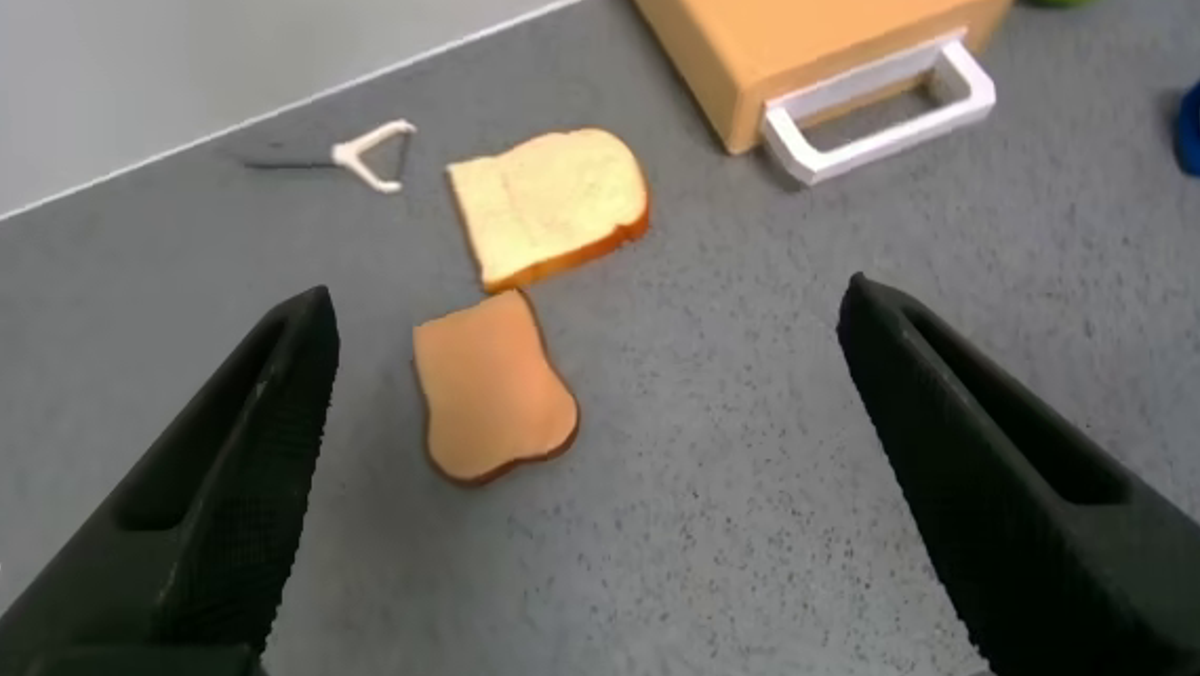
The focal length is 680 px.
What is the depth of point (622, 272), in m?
0.478
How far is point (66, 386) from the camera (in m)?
0.494
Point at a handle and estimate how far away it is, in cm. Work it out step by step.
Pixel: (961, 83)
Edge pixels: (773, 149), (982, 70)
Apparent span = √((982 − 773)² + (149 − 70)²) = 223 px
True span ≈ 15.1 cm
Distance = focal length × true span ÷ apparent span = 680 × 15.1 ÷ 223 = 46.0 cm
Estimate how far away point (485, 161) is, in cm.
50.5
